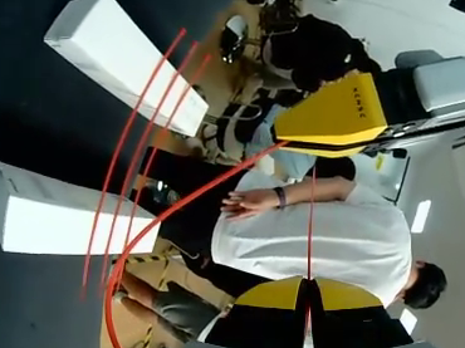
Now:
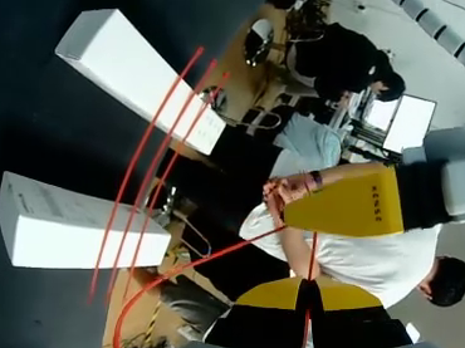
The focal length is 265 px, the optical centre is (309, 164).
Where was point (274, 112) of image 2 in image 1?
[254, 104]
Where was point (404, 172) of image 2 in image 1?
[380, 77]
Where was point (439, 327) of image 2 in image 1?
[435, 309]
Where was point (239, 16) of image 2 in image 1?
[218, 2]
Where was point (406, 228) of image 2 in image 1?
[388, 123]
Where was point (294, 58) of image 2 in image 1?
[270, 51]
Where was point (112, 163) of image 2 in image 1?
[98, 151]
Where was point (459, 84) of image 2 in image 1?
hidden
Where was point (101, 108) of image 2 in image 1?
[87, 95]
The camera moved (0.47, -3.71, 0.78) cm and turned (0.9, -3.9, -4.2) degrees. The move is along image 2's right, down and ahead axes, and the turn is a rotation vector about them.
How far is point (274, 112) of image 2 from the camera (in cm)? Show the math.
Same point in image 1: (254, 104)
Lens distortion: small
With the camera's turn undone = (254, 104) rotated by (-0.9, 3.9, 4.2) degrees = (277, 106)
Disparity in y = 106 - 112 = -6 px, too small to triangulate
Depth by eye ≈ 141.7 cm
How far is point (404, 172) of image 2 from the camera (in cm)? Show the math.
Same point in image 1: (380, 77)
Lens distortion: too large to triangulate
Depth by eye ≈ 9.8 cm
